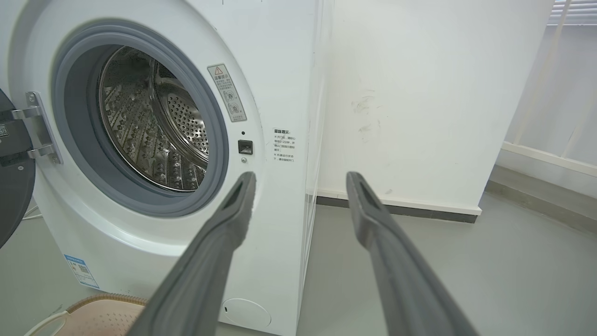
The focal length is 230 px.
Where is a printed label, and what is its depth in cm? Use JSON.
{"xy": [218, 71], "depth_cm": 31.8}
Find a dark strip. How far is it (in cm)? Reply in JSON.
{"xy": [324, 201], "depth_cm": 106.7}
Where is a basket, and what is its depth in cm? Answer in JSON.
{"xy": [102, 315], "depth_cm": 46.8}
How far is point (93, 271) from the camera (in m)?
0.56
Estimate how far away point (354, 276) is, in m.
0.72
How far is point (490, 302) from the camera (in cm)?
63.9
